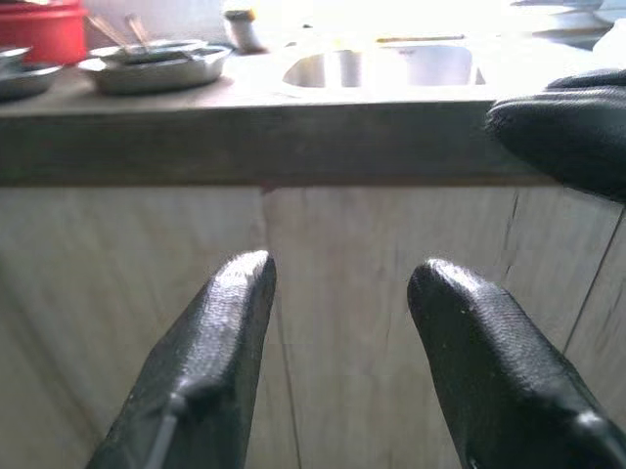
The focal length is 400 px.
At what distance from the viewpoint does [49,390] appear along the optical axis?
0.700 meters

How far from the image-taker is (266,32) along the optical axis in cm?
75.0

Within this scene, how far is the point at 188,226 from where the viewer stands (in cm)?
48.6

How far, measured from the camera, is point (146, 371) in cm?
6.1

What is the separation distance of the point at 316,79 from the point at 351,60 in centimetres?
10.2

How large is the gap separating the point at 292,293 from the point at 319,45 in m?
0.530

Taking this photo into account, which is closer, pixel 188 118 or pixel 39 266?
pixel 188 118

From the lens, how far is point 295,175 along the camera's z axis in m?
0.419

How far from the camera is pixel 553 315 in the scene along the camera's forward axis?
1.626 feet

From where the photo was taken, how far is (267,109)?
15.05 inches

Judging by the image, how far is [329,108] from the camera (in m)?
0.374

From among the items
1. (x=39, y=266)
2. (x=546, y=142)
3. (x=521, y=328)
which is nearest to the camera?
(x=521, y=328)

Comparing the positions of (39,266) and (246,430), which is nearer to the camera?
(246,430)

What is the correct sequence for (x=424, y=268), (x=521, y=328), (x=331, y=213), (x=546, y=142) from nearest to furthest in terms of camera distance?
(x=521, y=328), (x=424, y=268), (x=546, y=142), (x=331, y=213)

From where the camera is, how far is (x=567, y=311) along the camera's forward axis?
1.605 ft

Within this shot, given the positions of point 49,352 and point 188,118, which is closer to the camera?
point 188,118

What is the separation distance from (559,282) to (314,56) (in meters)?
0.562

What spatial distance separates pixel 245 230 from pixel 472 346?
423 mm

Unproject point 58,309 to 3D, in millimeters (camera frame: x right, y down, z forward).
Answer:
(-391, 110, 603)

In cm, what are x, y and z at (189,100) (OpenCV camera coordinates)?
(-13.7, -14.6, 42.8)

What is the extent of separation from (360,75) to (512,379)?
83.5 centimetres

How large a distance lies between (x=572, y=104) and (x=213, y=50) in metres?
0.483

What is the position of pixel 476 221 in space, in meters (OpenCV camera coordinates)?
(0.173, -0.016, 0.433)
